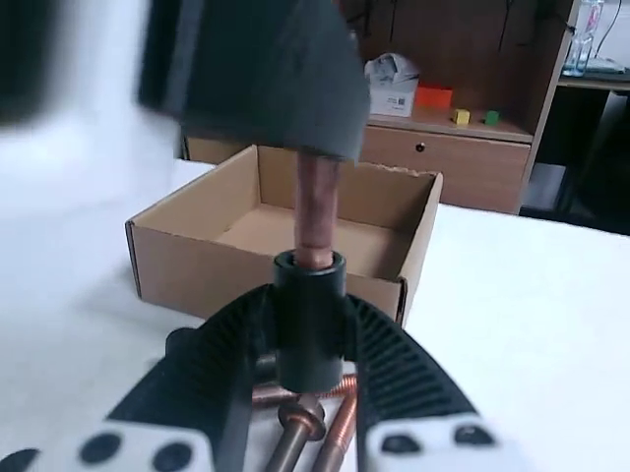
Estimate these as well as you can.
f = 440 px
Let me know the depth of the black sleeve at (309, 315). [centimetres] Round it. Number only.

12

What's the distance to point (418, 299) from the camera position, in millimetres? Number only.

286

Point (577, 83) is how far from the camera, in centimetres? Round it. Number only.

121

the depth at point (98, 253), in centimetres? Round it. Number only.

30

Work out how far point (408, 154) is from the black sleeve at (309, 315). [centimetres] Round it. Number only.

105

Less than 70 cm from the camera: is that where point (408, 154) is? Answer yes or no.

No.

